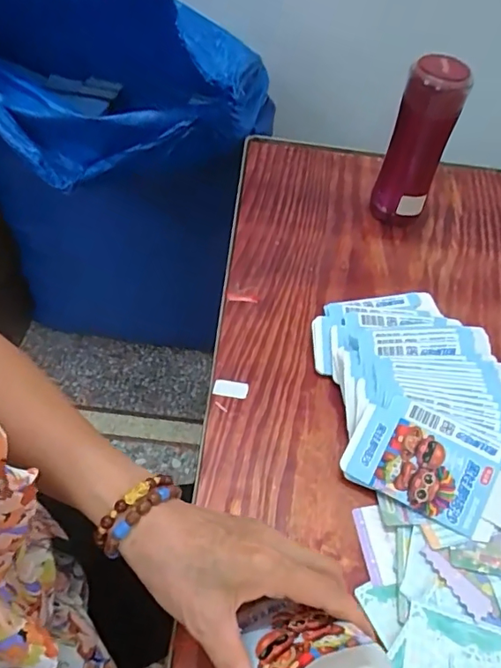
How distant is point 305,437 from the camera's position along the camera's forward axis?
17.85 inches

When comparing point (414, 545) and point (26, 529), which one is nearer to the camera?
point (26, 529)

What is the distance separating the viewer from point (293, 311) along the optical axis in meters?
0.55

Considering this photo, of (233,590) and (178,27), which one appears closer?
(233,590)

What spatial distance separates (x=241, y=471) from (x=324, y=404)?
108 mm

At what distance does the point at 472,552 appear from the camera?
381mm

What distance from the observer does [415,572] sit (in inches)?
14.75

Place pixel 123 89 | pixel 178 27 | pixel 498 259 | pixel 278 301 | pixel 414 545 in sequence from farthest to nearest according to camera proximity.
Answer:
pixel 123 89, pixel 178 27, pixel 498 259, pixel 278 301, pixel 414 545

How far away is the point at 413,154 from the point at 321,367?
27.8cm

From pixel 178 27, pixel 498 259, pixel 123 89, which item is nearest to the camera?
pixel 498 259

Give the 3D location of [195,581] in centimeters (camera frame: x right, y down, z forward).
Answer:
(-3.1, 14.2, 28.5)

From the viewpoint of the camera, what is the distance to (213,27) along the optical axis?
2.428 ft

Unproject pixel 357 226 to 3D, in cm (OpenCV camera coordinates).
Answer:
(14.2, -14.2, 66.2)

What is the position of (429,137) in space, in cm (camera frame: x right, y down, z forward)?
(19.9, -21.6, 55.5)

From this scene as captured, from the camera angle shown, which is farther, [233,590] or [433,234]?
[433,234]

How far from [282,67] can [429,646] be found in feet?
2.77

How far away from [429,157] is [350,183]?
0.17 m

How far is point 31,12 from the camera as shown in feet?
2.83

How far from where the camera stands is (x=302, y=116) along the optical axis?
3.198ft

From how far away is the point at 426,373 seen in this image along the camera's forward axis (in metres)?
0.46

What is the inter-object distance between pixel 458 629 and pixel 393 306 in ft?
1.06

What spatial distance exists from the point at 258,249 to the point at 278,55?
413 mm

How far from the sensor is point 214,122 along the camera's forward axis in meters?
0.73
